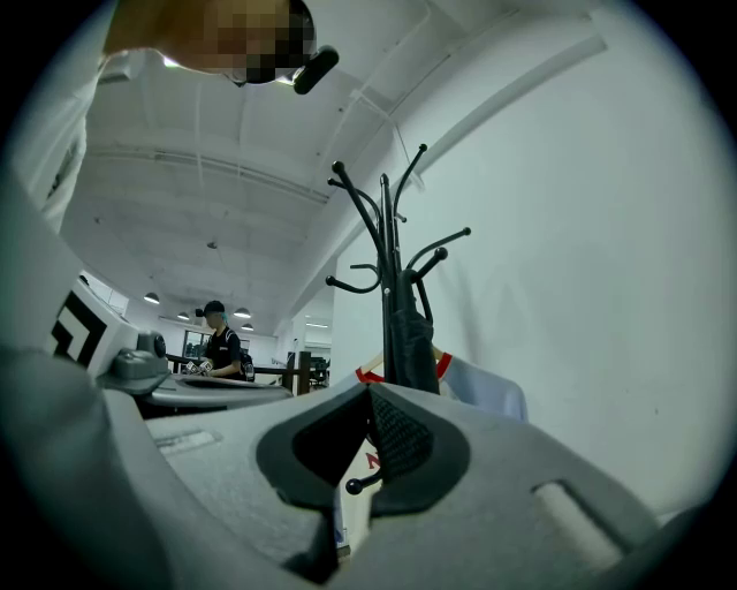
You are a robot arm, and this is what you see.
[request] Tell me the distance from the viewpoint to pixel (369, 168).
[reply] 1.4 m.
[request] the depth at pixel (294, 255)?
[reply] 4.1 m.
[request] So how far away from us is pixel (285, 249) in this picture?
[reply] 3.8 m.
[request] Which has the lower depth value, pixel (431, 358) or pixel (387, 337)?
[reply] Pixel (431, 358).
